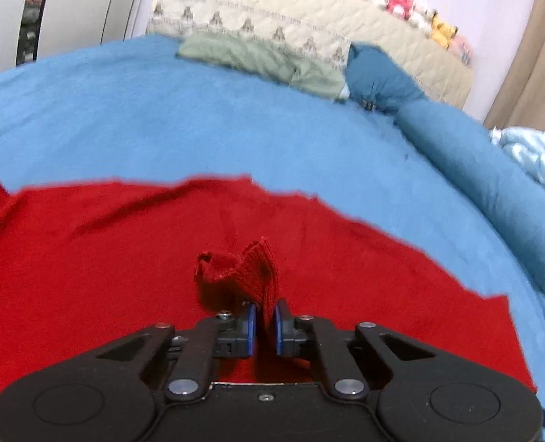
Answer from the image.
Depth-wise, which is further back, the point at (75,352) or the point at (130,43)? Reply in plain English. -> That's the point at (130,43).
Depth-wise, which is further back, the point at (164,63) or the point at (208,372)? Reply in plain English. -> That's the point at (164,63).
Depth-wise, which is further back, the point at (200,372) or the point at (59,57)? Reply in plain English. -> That's the point at (59,57).
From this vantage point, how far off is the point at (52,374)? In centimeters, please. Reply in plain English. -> Maybe 4.9 cm.
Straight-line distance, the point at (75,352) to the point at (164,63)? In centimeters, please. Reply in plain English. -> ~81.2 cm
